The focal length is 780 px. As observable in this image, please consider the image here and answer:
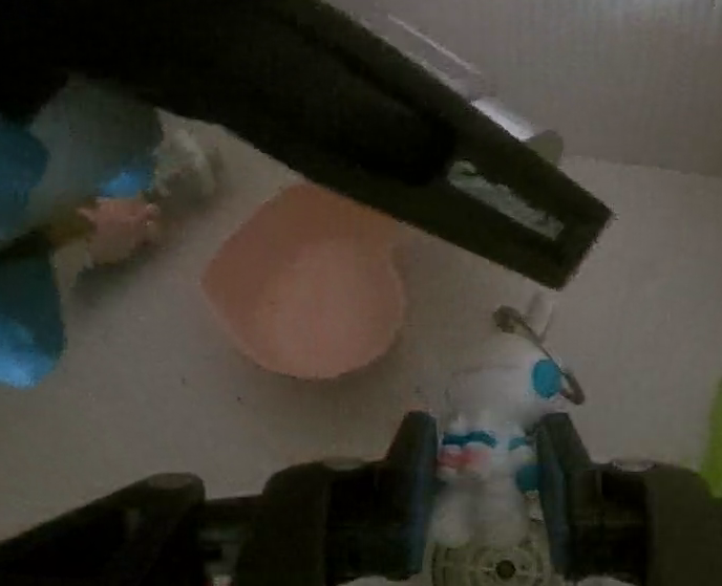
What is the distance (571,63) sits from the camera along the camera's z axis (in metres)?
0.24

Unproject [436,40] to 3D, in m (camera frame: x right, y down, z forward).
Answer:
(0.024, -0.085, 0.254)

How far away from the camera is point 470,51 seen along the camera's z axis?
253mm

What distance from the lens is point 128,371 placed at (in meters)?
0.26

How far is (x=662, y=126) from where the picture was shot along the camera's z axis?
0.25 meters

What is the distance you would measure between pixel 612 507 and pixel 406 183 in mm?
54

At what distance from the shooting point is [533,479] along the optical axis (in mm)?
131

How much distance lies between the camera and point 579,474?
0.342 feet

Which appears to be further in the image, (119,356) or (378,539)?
(119,356)

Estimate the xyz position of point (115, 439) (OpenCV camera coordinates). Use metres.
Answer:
(-0.082, 0.049, 0.248)

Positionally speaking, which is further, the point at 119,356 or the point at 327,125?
the point at 119,356

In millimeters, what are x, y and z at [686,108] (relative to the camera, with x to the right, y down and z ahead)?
(107, -61, 238)

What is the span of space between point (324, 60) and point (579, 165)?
0.20m

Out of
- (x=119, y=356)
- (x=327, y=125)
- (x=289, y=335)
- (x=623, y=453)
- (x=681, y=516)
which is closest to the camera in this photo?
(x=681, y=516)

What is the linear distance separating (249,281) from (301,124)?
0.15 m

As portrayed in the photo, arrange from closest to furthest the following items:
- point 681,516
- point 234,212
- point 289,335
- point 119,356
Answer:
point 681,516, point 289,335, point 119,356, point 234,212

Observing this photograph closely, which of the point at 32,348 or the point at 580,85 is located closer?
the point at 32,348

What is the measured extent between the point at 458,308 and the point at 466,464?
0.395 feet

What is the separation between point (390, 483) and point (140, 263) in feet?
0.67

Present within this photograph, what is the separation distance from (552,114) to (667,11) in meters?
0.06

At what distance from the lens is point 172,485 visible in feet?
0.31

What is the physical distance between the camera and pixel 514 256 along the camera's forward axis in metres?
0.13

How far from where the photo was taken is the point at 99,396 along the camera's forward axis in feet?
0.85
